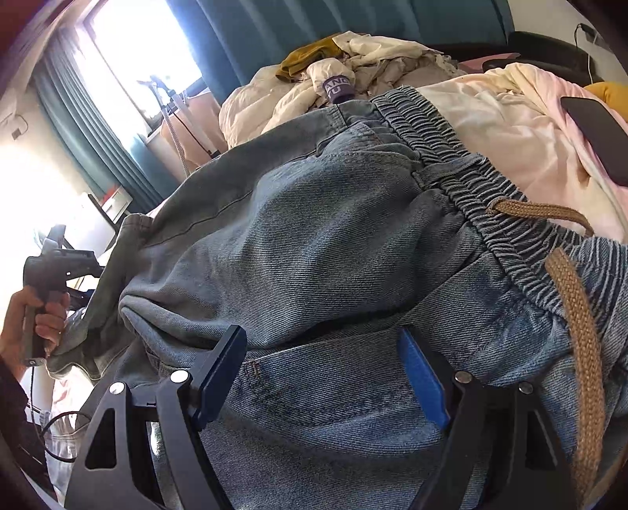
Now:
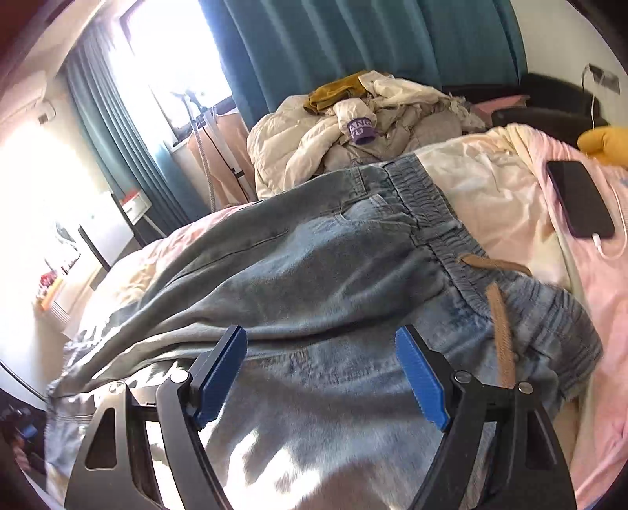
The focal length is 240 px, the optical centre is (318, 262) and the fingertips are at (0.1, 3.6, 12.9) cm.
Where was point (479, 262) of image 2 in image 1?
[520, 209]
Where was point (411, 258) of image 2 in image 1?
[418, 207]
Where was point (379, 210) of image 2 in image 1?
[362, 139]
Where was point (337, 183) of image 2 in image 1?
[310, 123]
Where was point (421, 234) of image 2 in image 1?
[428, 172]
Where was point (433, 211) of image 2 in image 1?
[440, 143]
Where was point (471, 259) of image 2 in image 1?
[509, 206]
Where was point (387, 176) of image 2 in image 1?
[375, 107]
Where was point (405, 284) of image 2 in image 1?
[414, 250]
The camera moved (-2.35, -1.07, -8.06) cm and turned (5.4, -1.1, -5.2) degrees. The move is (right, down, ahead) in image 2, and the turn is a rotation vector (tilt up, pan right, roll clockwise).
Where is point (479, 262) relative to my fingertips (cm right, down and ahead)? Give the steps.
Same point in image 1: (520, 209)
Lens distortion: too large to triangulate
Depth: about 18.0 cm
Right of the camera: about 14.3 cm
Down from the camera: about 0.0 cm
From the fingertips = (right, down, depth) - fingertips = (14.3, 0.0, 18.0) - (0.1, 3.6, 12.9) = (14.2, -3.6, 5.1) cm
Between the fingers? no
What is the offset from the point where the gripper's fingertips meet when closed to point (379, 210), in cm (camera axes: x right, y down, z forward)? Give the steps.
Same point in image 1: (362, 139)
Lens distortion: too large to triangulate
Depth: about 24.2 cm
Right of the camera: about 6.3 cm
Down from the camera: about -5.5 cm
From the fingertips = (right, down, depth) - fingertips = (6.3, -5.5, 24.2) - (0.1, 3.6, 12.9) = (6.2, -9.1, 11.3) cm
Between the fingers? no
